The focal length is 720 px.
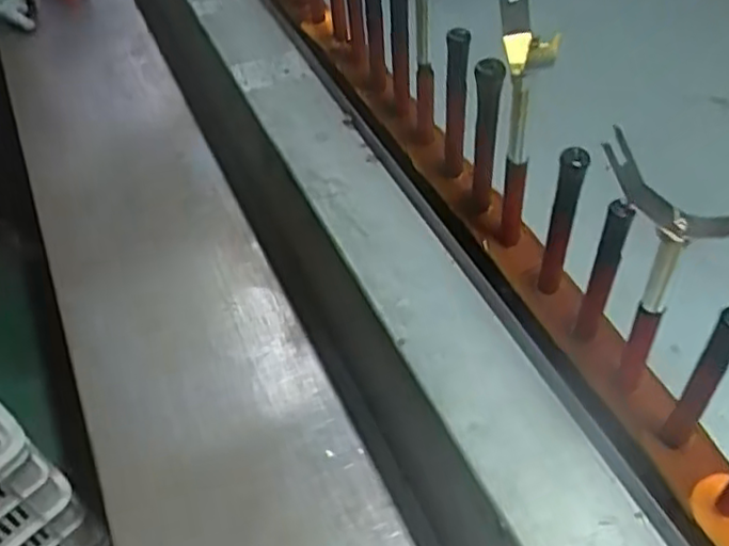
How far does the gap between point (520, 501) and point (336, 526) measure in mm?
228

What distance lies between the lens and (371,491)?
0.69m

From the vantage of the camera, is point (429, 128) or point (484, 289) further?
point (429, 128)

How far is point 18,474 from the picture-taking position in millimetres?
1071

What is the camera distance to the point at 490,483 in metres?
0.50

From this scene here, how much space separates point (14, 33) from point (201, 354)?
91.1 cm

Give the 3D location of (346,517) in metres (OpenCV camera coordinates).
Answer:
(-0.017, 0.227, 0.670)

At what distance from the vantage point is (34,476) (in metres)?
1.11

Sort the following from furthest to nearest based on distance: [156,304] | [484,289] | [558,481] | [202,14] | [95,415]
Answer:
[202,14] → [156,304] → [95,415] → [484,289] → [558,481]

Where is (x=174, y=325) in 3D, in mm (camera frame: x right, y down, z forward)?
(-227, 63, 863)

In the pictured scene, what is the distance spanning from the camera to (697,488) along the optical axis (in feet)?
1.56

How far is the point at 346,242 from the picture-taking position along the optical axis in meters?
0.68

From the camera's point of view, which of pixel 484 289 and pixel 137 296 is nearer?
pixel 484 289

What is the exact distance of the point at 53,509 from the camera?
1.18 metres

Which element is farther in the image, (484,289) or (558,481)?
(484,289)

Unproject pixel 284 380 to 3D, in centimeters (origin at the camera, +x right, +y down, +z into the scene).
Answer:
(-8.7, 11.6, 78.3)

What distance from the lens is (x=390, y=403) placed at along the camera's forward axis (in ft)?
2.39

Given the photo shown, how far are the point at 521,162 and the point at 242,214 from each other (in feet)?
1.58

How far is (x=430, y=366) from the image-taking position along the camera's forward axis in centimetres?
57.2

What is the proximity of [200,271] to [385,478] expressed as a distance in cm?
37.0

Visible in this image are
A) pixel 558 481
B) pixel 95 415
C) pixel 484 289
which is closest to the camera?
pixel 558 481

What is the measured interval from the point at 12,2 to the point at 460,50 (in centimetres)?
107.4

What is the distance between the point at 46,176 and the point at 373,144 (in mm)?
926
